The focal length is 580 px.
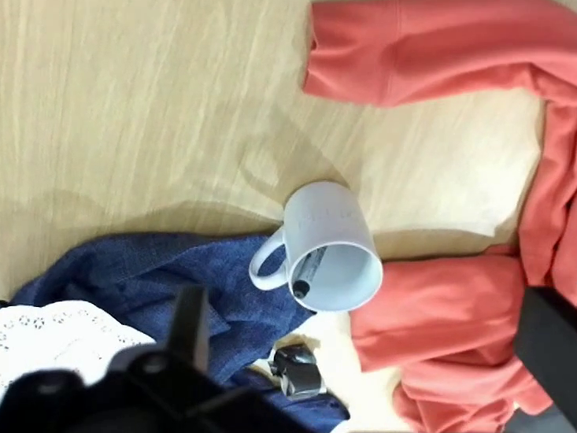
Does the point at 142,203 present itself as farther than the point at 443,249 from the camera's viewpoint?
No

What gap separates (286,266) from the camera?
1.788 feet

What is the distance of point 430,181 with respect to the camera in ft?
2.090

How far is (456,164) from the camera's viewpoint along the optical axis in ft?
2.059

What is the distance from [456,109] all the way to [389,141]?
0.072 metres

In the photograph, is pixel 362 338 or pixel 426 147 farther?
pixel 362 338

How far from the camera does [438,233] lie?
26.64 inches

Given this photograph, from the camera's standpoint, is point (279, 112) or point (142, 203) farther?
point (142, 203)

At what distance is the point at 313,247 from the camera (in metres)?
0.525

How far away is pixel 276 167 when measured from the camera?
2.020 ft

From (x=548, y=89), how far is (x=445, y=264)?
212 mm

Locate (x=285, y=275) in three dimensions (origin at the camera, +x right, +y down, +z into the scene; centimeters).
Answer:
(-0.3, 5.6, 55.1)

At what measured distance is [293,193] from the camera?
635mm

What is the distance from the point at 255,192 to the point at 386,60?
194 mm

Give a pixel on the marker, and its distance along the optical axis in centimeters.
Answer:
(308, 268), 56.1 centimeters

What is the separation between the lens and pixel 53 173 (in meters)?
0.599

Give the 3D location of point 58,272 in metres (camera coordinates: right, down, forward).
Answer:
(-0.259, 0.063, 0.634)

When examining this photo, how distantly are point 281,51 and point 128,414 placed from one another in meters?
0.481
